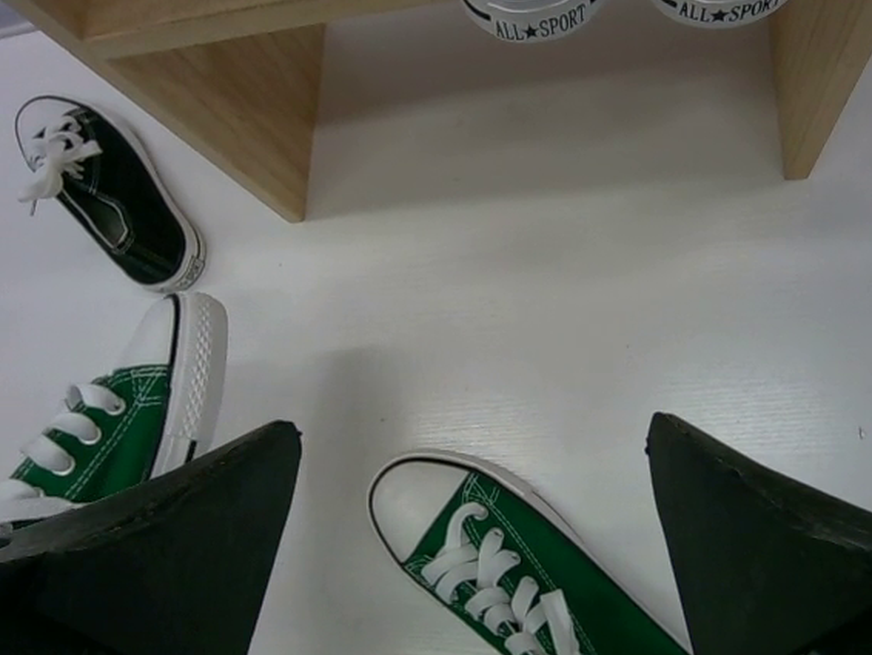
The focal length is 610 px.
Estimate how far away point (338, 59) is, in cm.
53.3
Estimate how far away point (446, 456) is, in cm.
40.1
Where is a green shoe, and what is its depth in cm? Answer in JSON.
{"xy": [128, 426], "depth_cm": 29.8}
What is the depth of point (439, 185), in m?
0.480
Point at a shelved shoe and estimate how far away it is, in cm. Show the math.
Position in the image: (526, 10)
Edges: (467, 10), (596, 10)
Size in the image = 596 - 467 = 129 px
Actual size ≈ 4.9 cm
Distance from the camera = focal length * actual size / size in the image = 610 * 4.9 / 129 = 23.2 cm
